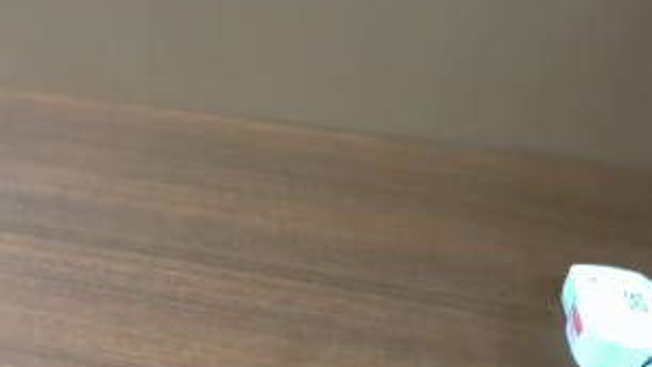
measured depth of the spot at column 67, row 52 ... 624 millimeters
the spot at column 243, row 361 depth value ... 362 millimeters
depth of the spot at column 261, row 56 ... 610 millimeters
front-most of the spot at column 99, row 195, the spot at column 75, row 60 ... the spot at column 99, row 195
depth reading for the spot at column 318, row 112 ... 629 millimeters
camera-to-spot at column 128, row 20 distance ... 605 millimeters
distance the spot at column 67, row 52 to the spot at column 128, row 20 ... 71 millimeters
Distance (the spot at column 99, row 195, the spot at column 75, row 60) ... 196 millimeters
